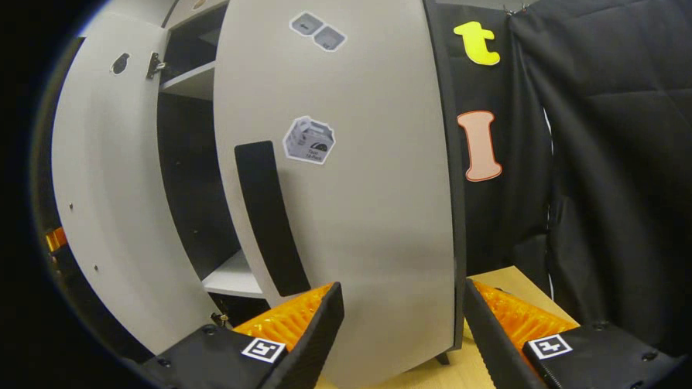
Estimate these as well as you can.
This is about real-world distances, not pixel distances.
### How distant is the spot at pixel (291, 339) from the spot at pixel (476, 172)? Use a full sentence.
The spot at pixel (476, 172) and the spot at pixel (291, 339) sit about 36.2 inches from each other.

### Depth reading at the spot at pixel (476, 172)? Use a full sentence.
Measured from the camera, the spot at pixel (476, 172) is 32.8 inches away.

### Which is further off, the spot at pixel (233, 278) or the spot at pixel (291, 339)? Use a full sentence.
Between the spot at pixel (233, 278) and the spot at pixel (291, 339), the greater distance from the camera belongs to the spot at pixel (233, 278).

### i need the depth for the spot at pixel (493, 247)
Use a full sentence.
In this image, the depth of the spot at pixel (493, 247) is roughly 35.2 inches.

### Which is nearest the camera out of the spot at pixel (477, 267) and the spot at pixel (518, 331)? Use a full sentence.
Looking at the spot at pixel (477, 267) and the spot at pixel (518, 331), what sits nearer the lens is the spot at pixel (518, 331).

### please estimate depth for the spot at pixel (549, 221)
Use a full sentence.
The spot at pixel (549, 221) has a depth from the camera of 30.1 inches.

